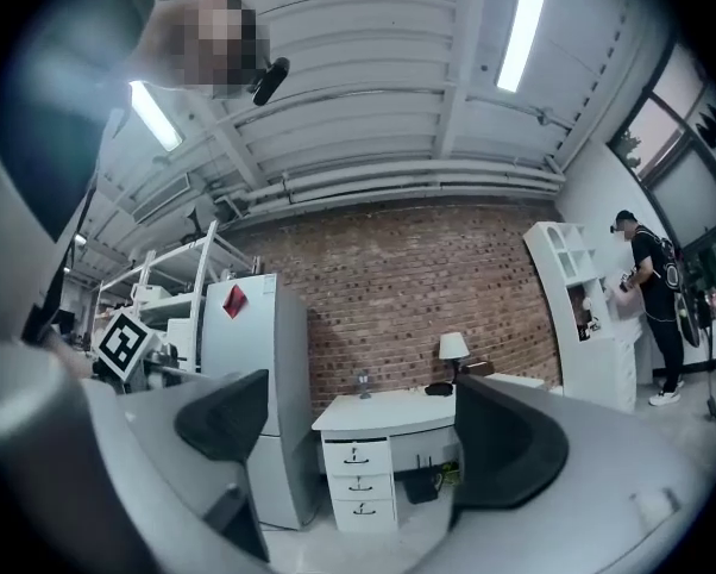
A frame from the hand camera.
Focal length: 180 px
I need the actual distance from the spot at (226, 293) to the spot at (431, 268), not the on-screen one. (in meters) Round it.
Answer:
1.6 metres
Which one is closer to the lens, the spot at (425, 133) or the spot at (253, 348), in this image?
Answer:
the spot at (253, 348)
Next: depth of the spot at (212, 213) minus depth of the spot at (198, 225). (in meters) Round it.
Answer:
0.2 metres
What depth does the camera see the spot at (226, 293) at (meters)? Round it.
Answer:
0.9 metres
Depth to the spot at (431, 268), please. (in meters) Round it.
Answer:
1.5 metres
How far is the spot at (425, 133) to the spot at (253, 348) (meters)? Round it.
Answer:
2.3 metres
From the camera, how far is the spot at (433, 247) (meters)? Round it.
Answer:
1.6 metres
Quick check: how far is the spot at (433, 247) from the spot at (212, 213) (meters)? Round it.
Answer:
2.4 metres
